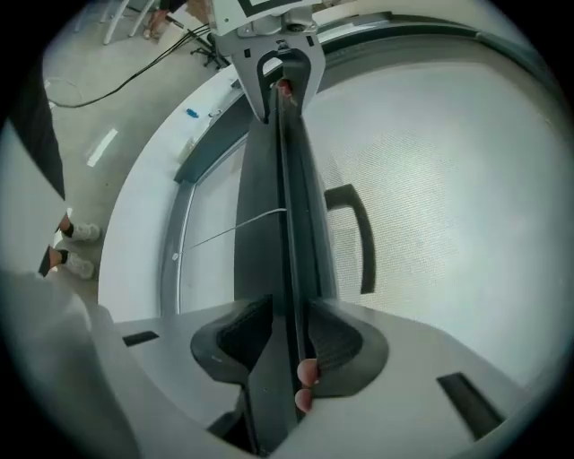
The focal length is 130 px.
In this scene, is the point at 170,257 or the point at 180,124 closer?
the point at 170,257

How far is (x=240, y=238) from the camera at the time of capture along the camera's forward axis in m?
0.160

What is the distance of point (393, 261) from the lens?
138mm

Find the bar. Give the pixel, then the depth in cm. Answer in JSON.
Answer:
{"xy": [283, 224], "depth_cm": 13.1}

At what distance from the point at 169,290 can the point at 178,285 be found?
47 mm

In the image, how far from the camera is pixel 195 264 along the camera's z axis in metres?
0.469

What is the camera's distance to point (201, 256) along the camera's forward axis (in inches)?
17.89

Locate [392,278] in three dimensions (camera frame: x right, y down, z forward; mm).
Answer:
(121, 57, 134)

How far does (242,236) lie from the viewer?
0.159 meters

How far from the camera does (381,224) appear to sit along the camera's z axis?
155 mm

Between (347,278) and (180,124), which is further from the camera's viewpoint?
(180,124)

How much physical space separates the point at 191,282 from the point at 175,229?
0.968ft

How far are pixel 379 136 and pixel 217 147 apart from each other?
591 millimetres

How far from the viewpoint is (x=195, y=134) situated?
0.740m

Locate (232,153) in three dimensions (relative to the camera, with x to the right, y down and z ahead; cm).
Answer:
(-24.6, -32.7, 51.0)

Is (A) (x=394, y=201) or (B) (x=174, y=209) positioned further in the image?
(B) (x=174, y=209)

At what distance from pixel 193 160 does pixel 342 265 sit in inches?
29.12

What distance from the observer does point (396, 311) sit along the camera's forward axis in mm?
120
